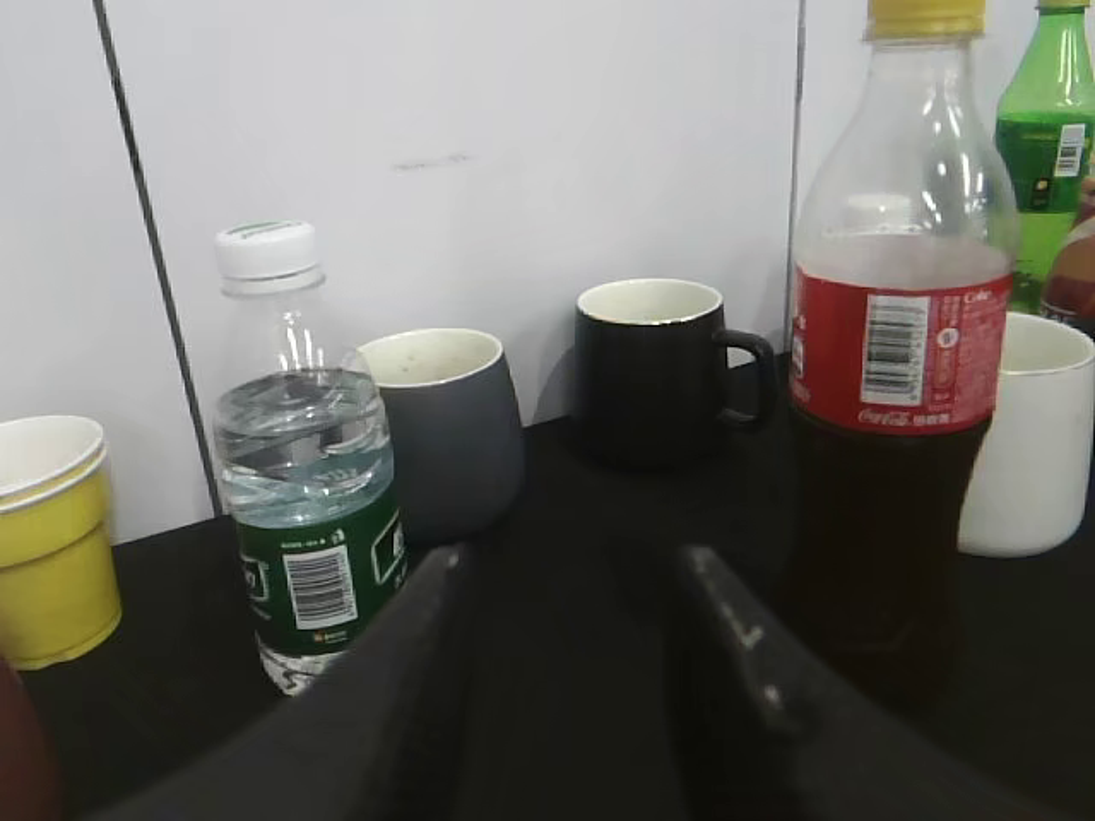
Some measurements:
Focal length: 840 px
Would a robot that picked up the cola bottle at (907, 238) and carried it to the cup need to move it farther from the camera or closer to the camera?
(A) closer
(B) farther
B
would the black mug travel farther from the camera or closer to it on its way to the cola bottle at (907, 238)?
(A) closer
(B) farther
A
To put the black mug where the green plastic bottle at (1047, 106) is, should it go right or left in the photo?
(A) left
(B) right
B
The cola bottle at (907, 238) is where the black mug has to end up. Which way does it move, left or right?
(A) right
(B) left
A
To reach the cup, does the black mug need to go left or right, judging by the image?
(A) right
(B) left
B
